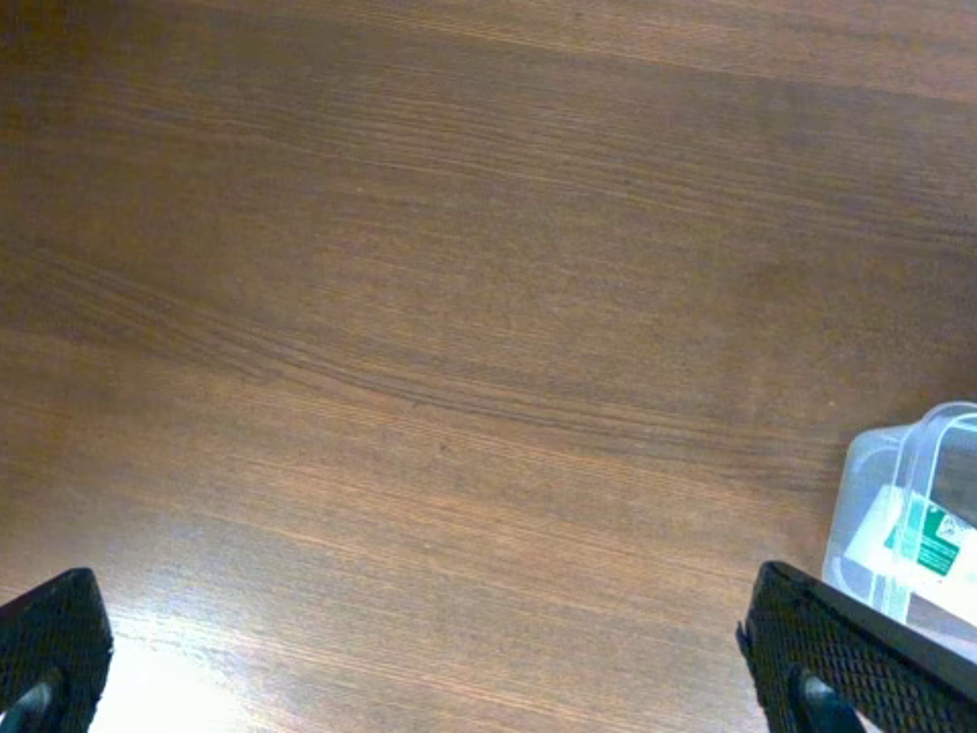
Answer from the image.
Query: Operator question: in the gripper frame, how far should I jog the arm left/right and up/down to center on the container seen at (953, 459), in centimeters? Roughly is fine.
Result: Right 32 centimeters; down 16 centimeters
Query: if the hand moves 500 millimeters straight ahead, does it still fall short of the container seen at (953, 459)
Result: No
